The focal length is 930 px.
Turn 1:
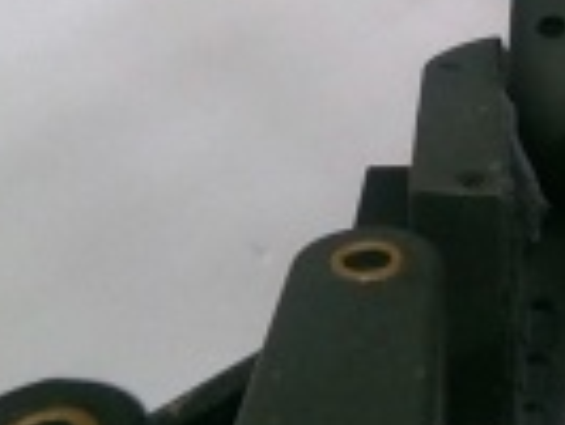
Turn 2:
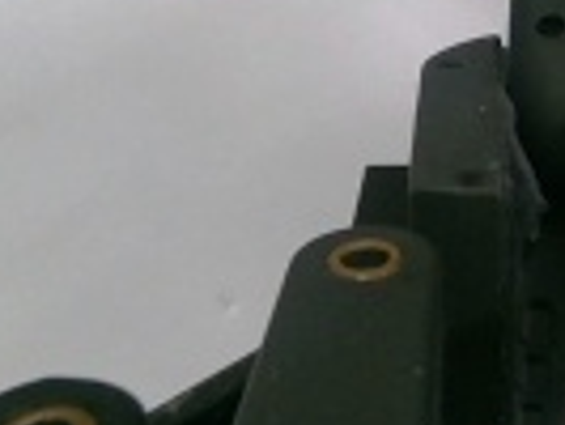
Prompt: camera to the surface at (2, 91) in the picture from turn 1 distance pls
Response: approx. 11.5 in

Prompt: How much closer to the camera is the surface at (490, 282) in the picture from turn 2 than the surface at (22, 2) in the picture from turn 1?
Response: 9.2 in

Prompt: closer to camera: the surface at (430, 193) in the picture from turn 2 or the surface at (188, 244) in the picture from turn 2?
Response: the surface at (430, 193) in the picture from turn 2

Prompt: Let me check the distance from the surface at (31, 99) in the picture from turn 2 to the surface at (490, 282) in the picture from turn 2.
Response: approx. 9.1 in

